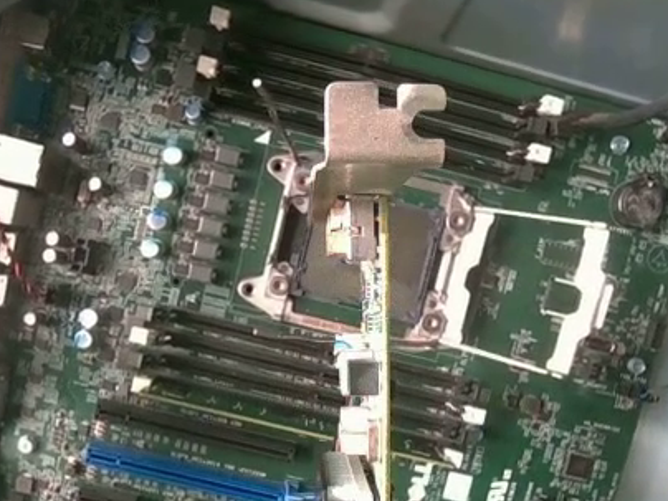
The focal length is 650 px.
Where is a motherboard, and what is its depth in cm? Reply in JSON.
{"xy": [184, 314], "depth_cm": 28.8}
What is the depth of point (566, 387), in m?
0.300
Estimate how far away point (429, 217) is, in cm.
28.8
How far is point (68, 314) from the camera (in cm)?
29.1
